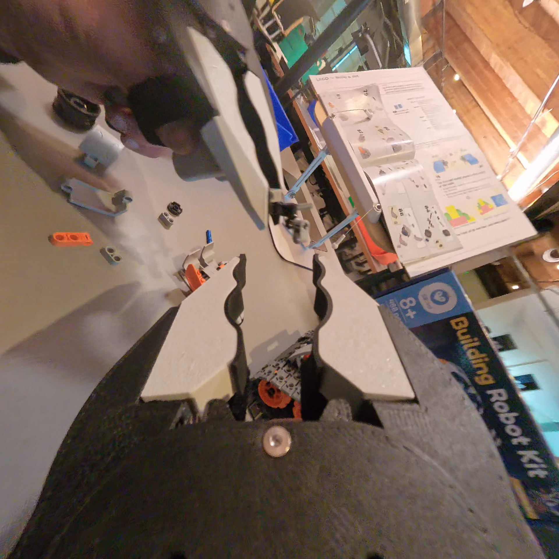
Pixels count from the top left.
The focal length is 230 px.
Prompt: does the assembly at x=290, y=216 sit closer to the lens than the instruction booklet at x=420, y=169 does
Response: Yes

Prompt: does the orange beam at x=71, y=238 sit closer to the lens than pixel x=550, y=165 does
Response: Yes

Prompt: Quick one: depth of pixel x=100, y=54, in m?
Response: 0.124m

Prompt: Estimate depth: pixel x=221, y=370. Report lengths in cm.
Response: 6.8cm

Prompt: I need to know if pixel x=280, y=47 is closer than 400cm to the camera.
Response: Yes

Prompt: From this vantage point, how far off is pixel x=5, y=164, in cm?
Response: 16.6cm

